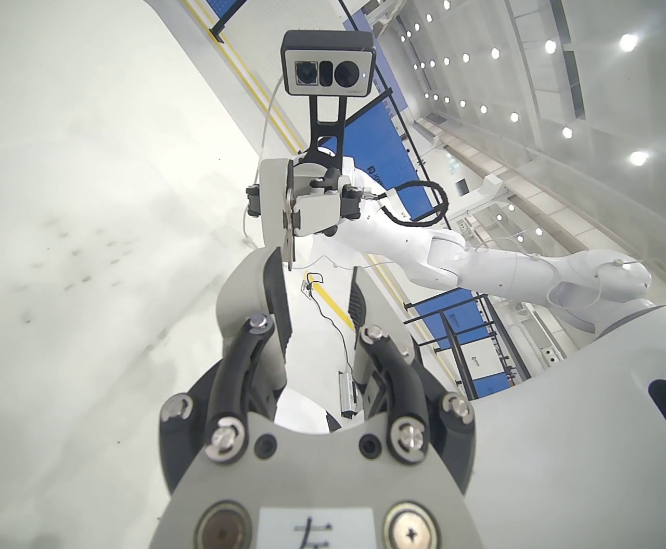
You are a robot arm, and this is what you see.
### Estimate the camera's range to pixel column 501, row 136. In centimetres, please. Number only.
537.0

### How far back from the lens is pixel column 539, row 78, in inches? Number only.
155.2

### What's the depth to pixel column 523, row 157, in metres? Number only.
4.941

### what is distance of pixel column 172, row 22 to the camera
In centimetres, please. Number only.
164.6

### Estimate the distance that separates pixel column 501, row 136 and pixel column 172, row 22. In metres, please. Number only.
6.446

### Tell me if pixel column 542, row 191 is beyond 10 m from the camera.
No.

